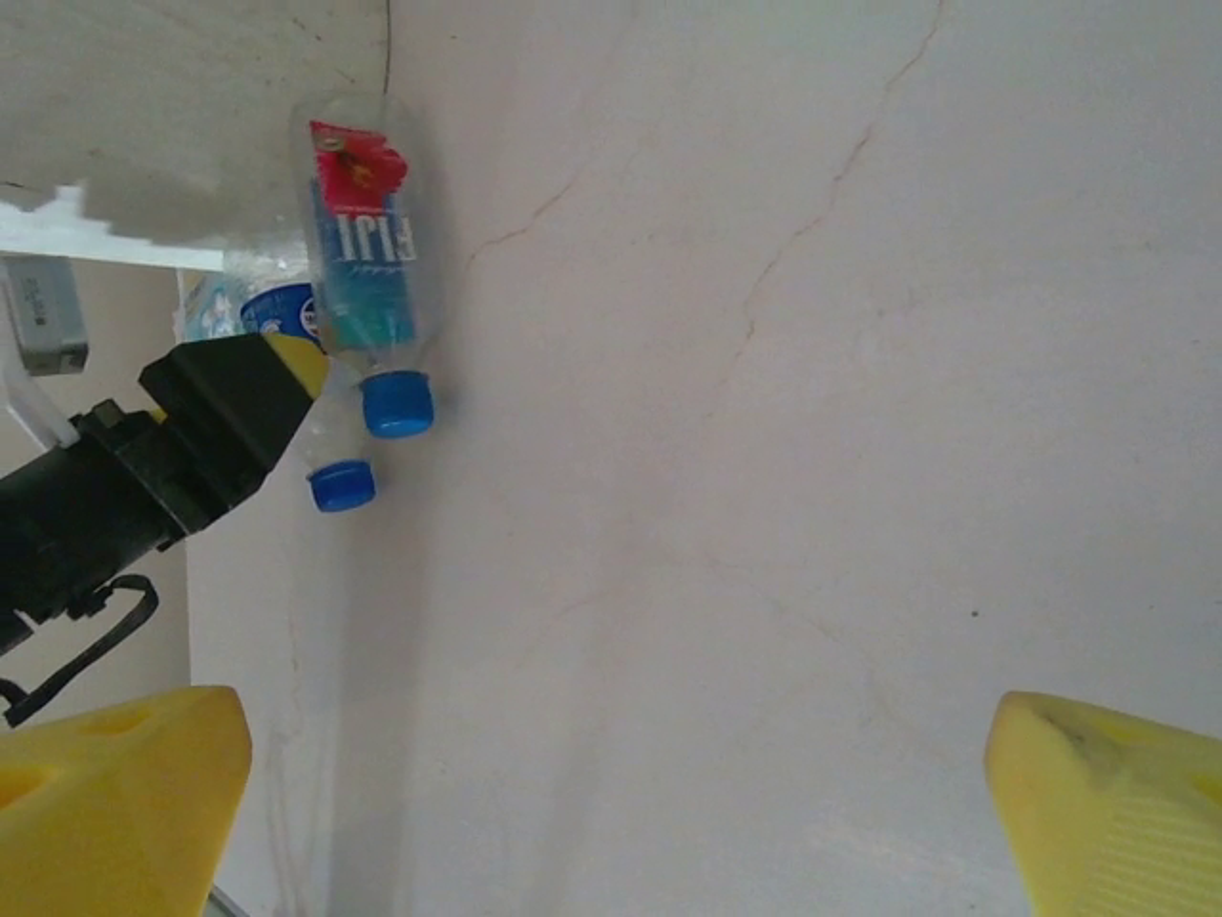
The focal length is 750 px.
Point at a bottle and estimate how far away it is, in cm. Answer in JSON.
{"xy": [358, 176], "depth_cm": 34.1}
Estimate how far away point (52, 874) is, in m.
0.064
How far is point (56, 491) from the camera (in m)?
0.281
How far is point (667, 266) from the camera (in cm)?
27.1
